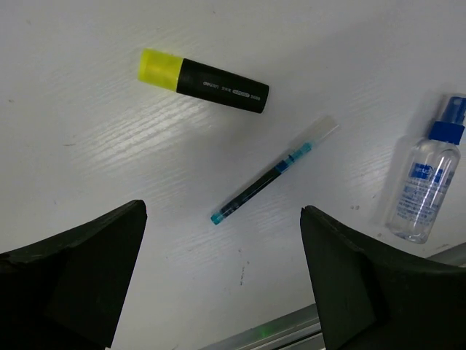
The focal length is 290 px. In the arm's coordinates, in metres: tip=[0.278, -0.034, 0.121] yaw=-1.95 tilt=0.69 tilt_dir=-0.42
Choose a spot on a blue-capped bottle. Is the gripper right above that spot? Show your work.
Blue-capped bottle: at (434, 160)
Going straight down, the gripper lands at: (222, 172)
Gap right in the image ≈ 0.185 m
Gap up in the image ≈ 0.014 m
Image right, in the arm's axes = (cos(yaw), sin(yaw)) = (cos(-1.95), sin(-1.95)) = (-0.370, -0.929)
Image up, in the arm's axes = (-sin(yaw), cos(yaw)) = (0.929, -0.370)
Move = gap right · image right + gap up · image up = 0.185 · (-0.370, -0.929) + 0.014 · (0.929, -0.370) = (-0.055, -0.177) m
Target = tip + move = (0.278, -0.034) + (-0.055, -0.177) = (0.223, -0.211) m
Distance to move = √((-0.055)² + (-0.177)²) = 0.185 m
Lined up (within 0.02 m)? 0.185 ≥ 0.02, so no
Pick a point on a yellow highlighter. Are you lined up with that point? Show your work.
Yellow highlighter: at (186, 76)
Going straight down, the gripper lands at: (222, 172)
Gap right in the image ≈ -0.027 m
Gap up in the image ≈ 0.080 m
Image right, in the arm's axes = (cos(yaw), sin(yaw)) = (cos(-1.95), sin(-1.95)) = (-0.370, -0.929)
Image up, in the arm's axes = (-sin(yaw), cos(yaw)) = (0.929, -0.370)
Move = gap right · image right + gap up · image up = -0.027 · (-0.370, -0.929) + 0.080 · (0.929, -0.370) = (0.084, -0.005) m
Target = tip + move = (0.278, -0.034) + (0.084, -0.005) = (0.362, -0.039) m
Distance to move = √(0.084² + (-0.005)²) = 0.084 m
Lined up (within 0.02 m)? 0.084 ≥ 0.02, so no
